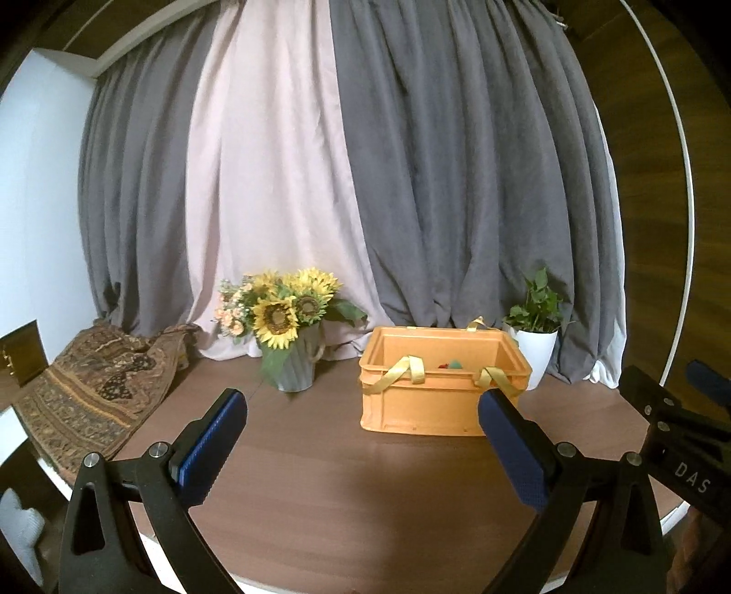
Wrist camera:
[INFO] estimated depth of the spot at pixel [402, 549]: 25.2 centimetres.
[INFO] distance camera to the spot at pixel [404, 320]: 77.5 centimetres.
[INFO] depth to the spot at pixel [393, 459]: 41.6 centimetres.
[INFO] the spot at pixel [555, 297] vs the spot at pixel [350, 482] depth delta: 11.2 centimetres.
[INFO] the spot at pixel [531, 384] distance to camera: 56.0 centimetres.
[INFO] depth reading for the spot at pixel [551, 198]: 50.4 centimetres.
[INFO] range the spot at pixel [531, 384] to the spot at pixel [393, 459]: 38.4 centimetres.
